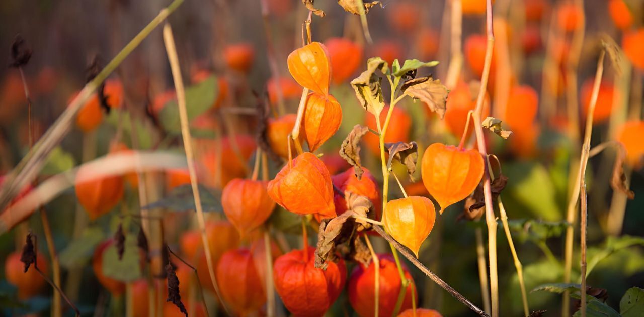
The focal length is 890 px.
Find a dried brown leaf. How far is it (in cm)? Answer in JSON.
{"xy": [353, 148], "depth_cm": 67.3}
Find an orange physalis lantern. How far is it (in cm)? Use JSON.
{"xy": [304, 186], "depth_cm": 64.4}
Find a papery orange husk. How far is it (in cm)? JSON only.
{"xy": [451, 173], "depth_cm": 64.5}
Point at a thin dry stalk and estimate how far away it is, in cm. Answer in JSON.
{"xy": [188, 150], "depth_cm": 79.2}
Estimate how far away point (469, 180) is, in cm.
65.0
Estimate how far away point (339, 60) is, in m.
1.004
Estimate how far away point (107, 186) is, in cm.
89.7
